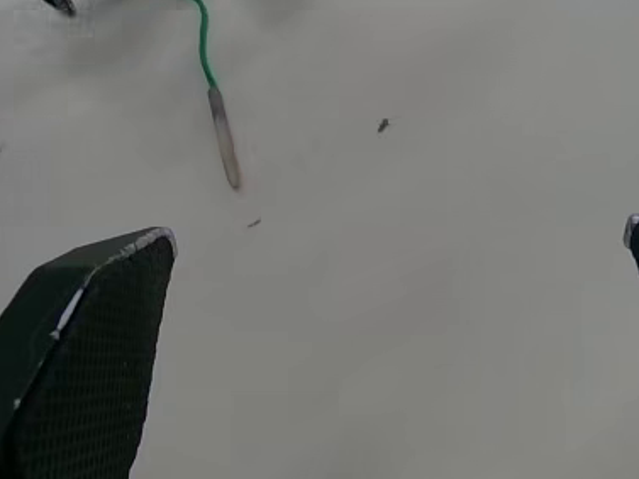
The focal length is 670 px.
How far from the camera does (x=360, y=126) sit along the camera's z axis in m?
0.26

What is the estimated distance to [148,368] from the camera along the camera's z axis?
9.2cm

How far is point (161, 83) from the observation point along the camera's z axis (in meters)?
0.30

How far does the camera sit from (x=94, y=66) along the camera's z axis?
0.31 metres

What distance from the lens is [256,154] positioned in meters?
0.26

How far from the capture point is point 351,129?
26.4cm

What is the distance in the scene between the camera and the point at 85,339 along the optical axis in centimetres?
7.0

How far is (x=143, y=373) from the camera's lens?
8.9 cm

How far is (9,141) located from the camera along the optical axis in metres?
0.29
